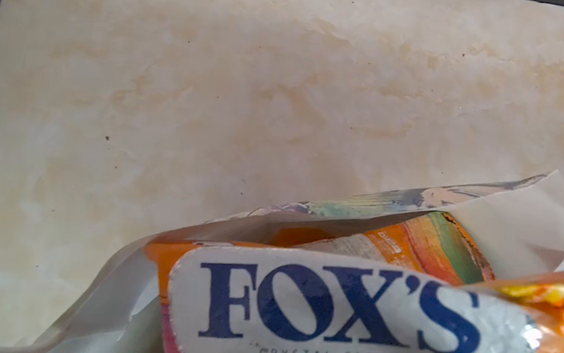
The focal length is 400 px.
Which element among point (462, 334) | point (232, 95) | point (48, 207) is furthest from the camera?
point (232, 95)

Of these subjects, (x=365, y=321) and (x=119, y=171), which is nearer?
(x=365, y=321)

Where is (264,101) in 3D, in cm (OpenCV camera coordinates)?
(-1.5, -7.6, 43.7)

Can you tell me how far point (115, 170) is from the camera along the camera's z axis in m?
0.400

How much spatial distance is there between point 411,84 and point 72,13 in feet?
1.234

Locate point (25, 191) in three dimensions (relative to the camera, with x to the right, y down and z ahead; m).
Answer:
(-0.228, 0.012, 0.386)

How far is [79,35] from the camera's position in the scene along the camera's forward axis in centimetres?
44.0

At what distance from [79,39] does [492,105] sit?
1.529ft

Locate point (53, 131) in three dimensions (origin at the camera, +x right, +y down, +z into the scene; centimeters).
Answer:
(-21.4, -4.0, 40.6)

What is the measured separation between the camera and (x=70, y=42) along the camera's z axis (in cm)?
43.6

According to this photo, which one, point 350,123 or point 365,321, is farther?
point 350,123

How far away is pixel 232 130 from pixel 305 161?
8.2 centimetres

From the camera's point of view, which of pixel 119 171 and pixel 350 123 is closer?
pixel 119 171

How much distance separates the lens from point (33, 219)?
1.245 feet

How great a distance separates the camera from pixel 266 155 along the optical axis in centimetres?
41.8

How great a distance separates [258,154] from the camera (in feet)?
1.371

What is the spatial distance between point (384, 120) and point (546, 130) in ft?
0.677

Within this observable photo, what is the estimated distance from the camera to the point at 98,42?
0.439 meters

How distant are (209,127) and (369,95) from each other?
0.182 meters

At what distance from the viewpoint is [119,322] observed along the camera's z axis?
0.162 m

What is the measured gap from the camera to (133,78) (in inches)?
16.96

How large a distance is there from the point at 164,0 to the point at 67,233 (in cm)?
25.4

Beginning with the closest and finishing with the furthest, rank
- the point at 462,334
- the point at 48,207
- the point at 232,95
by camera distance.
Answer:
the point at 462,334 → the point at 48,207 → the point at 232,95
